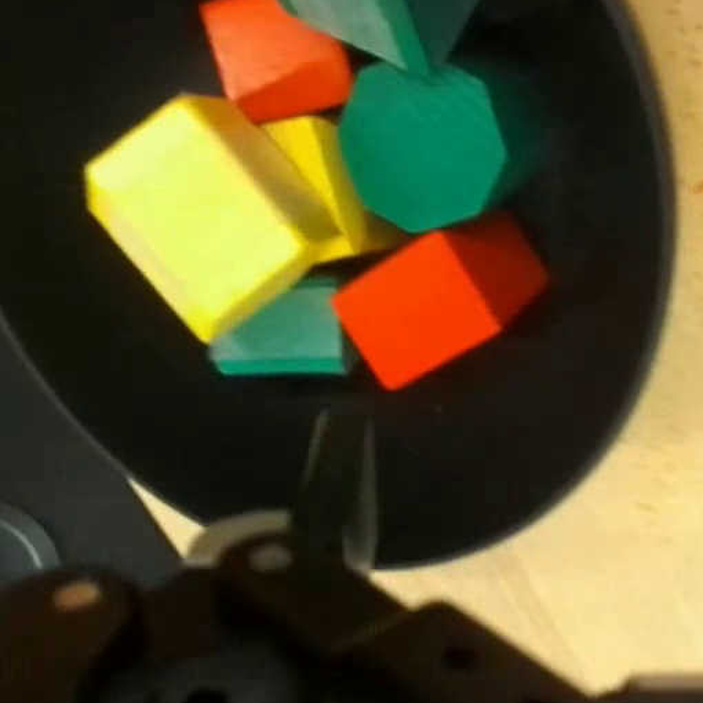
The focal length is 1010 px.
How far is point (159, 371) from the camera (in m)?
0.261
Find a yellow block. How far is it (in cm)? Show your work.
Location: (211, 212)
Edge pixels: (141, 123), (278, 294)
Size in pixels = sqrt((278 - 141)^2 + (294 - 123)^2) = 219 px
Physical size ≈ 4.4 cm
Distance = focal length * physical size / size in pixels = 1010 * 4.4 / 219 = 20.3 cm
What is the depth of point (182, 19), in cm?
23.7
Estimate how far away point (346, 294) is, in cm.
23.9
